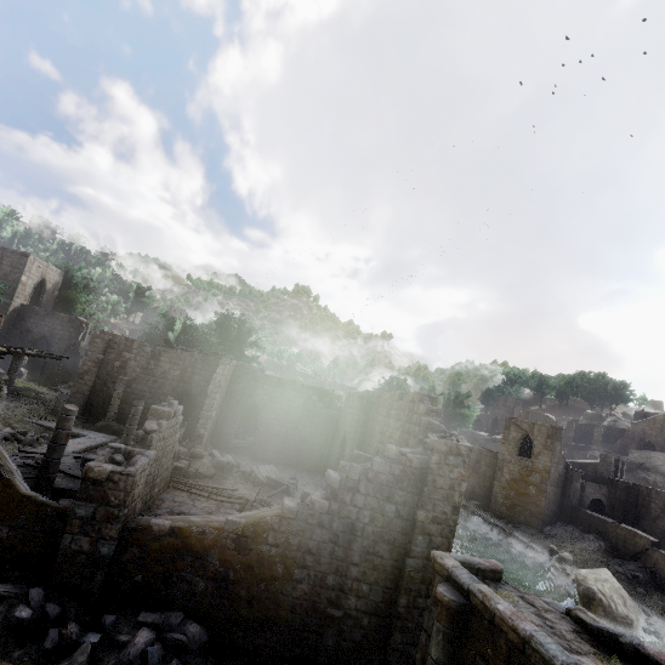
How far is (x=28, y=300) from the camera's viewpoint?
36.4m

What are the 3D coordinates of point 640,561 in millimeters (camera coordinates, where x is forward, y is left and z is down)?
(33699, -27069, 20286)

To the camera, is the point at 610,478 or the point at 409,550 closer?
the point at 409,550

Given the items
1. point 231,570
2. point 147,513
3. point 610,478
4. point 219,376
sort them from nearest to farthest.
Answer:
point 231,570
point 147,513
point 219,376
point 610,478

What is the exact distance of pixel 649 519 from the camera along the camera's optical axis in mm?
42463

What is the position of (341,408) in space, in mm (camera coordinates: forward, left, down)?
(31439, -728, 6315)

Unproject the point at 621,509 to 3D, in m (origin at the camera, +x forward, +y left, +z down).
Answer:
(44.87, -33.78, 20.82)

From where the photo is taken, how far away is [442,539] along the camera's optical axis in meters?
11.8

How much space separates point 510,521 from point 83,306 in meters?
54.9

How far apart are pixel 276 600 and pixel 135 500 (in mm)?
5093

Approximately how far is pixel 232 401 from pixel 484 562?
2494 centimetres

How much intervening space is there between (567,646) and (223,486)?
1768 cm

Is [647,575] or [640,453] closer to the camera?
[647,575]

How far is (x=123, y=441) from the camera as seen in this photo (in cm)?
2003

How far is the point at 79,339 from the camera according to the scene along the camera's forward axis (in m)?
36.1

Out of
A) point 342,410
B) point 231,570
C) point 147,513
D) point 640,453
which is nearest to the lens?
point 231,570

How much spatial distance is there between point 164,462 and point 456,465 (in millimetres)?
11518

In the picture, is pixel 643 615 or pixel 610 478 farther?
pixel 610 478

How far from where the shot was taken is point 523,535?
131ft

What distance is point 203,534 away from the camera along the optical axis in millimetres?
11190

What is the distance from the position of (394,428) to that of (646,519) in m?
44.7

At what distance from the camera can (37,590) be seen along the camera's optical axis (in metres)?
9.68

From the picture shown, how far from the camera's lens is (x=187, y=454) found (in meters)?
22.2
